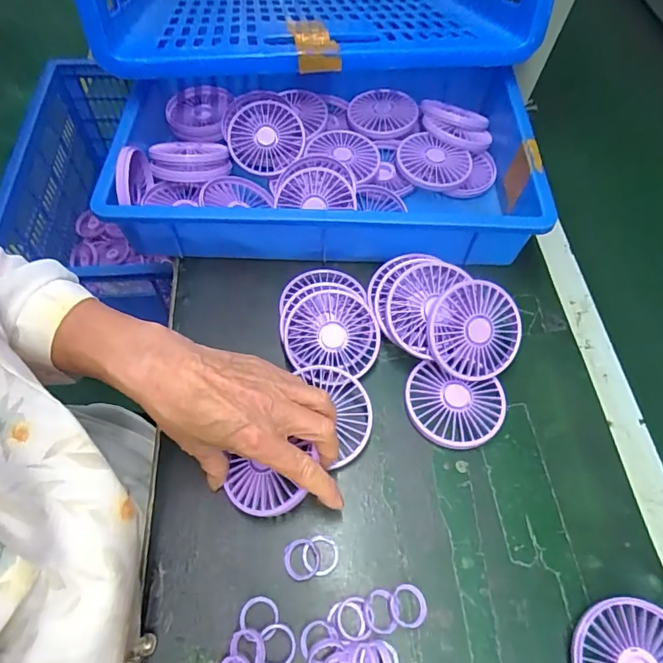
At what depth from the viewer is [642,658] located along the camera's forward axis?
32.2 centimetres

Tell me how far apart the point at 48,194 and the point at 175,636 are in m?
1.103

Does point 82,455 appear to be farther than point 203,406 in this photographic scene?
No

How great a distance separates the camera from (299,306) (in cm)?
44.0

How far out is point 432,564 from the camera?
36.1 cm

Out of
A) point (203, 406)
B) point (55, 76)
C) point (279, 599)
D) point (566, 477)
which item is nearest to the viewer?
point (203, 406)

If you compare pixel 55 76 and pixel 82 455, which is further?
pixel 55 76

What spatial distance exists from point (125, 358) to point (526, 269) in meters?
0.395

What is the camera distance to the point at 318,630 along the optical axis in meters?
0.336

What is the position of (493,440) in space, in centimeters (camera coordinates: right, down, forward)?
(14.1, 9.4, 40.8)

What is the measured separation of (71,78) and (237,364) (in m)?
1.198

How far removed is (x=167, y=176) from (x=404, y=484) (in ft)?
1.295

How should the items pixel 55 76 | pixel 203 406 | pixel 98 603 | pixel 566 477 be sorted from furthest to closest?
pixel 55 76, pixel 566 477, pixel 203 406, pixel 98 603

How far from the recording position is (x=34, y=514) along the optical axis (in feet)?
0.745

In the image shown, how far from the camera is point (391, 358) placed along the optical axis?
0.448m

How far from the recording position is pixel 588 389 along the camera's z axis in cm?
44.2

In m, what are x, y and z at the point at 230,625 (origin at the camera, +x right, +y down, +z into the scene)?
(-0.073, 0.212, 0.339)

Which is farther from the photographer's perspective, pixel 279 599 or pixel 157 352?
pixel 279 599

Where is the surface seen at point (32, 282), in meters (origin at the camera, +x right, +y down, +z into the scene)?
(-0.206, -0.033, 0.323)

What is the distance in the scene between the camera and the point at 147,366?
30.5 centimetres

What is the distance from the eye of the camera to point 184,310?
474mm

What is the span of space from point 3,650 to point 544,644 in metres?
0.336

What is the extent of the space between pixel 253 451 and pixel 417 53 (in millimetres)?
446
